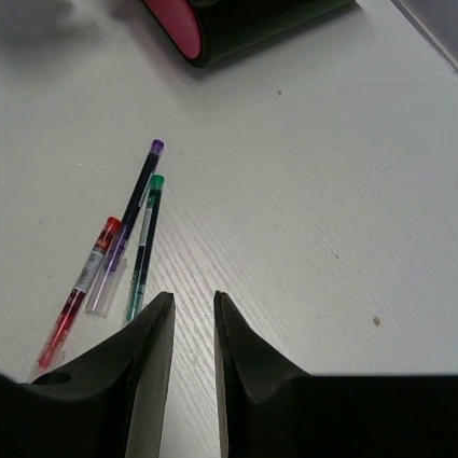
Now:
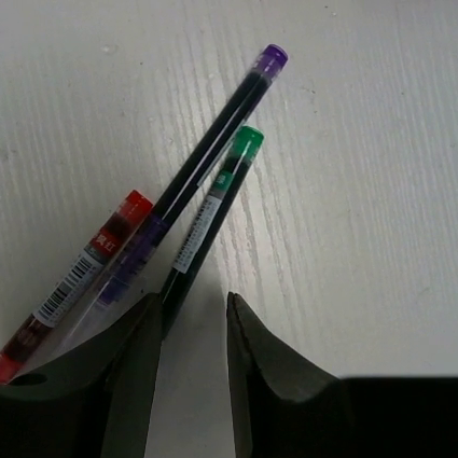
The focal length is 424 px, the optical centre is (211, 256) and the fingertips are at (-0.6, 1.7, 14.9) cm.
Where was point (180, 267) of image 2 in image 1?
[142, 244]
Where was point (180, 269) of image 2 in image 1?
[142, 245]
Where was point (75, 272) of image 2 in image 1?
[90, 260]
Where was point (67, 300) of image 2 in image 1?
[89, 276]
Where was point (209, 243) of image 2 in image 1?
[153, 231]
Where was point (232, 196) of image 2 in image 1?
[157, 205]
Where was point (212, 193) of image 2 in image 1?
[147, 207]
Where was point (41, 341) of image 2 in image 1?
[81, 301]
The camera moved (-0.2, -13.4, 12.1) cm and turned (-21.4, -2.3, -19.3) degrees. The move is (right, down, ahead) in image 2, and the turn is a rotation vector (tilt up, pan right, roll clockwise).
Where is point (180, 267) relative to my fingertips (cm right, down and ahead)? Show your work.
Same point in image 1: (142, 244)
Lens distortion: small
With the camera's turn undone = (142, 244) rotated by (21.4, 2.3, 19.3) degrees = (190, 57)
Shift in y = 57 - 267 = -210 px
Pixels from centre = 57 - 256 = -199 px
Depth = (focal length * move down - pixels from centre * move ahead) / shift = (424 * (-13.4) - (-199) * 12.1) / (-210) = (-5681.6 - (-2407.9)) / (-210) = -3273.7 / (-210) = 15.6 cm
Right of the camera = (x - centre x) * depth / focal length = (180 - 211) * 15.6 / 424 = -1.1 cm
Down from the camera = (y - centre y) * depth / focal length = (267 - 256) * 15.6 / 424 = 0.4 cm
Offset = (right, down, depth) - fingertips = (-1.1, 0.4, 15.6) - (-0.6, 1.7, 14.9) = (-0.5, -1.3, 0.7) cm
Would closing now pinch that exact spot? maybe
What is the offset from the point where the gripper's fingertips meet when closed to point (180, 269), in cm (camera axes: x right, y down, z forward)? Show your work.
Same point in image 1: (142, 245)
Lens distortion: small
With the camera's turn undone = (142, 245) rotated by (21.4, 2.3, 19.3) degrees = (190, 58)
Shift in y = 58 - 269 = -211 px
Pixels from centre = 58 - 256 = -198 px
Depth = (focal length * move down - pixels from centre * move ahead) / shift = (424 * (-13.4) - (-198) * 12.1) / (-211) = (-5681.6 - (-2395.8)) / (-211) = -3285.8 / (-211) = 15.6 cm
Right of the camera = (x - centre x) * depth / focal length = (180 - 211) * 15.6 / 424 = -1.1 cm
Down from the camera = (y - centre y) * depth / focal length = (269 - 256) * 15.6 / 424 = 0.5 cm
Offset = (right, down, depth) - fingertips = (-1.1, 0.5, 15.6) - (-0.6, 1.7, 14.9) = (-0.5, -1.2, 0.7) cm
Would closing now pinch that exact spot? maybe
